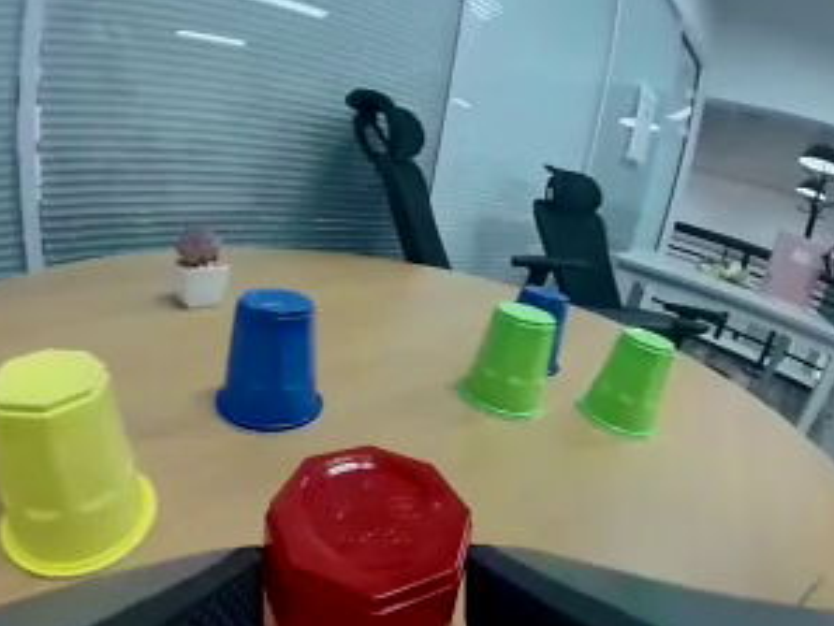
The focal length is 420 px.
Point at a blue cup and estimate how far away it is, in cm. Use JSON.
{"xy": [270, 363], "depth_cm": 25.3}
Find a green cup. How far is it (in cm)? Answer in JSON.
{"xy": [512, 357], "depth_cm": 31.3}
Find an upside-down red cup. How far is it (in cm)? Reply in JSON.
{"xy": [360, 596], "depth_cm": 7.5}
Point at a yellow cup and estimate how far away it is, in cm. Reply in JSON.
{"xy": [60, 458], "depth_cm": 13.4}
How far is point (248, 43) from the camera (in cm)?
78.9
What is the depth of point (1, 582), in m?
0.13
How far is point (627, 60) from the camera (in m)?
1.76
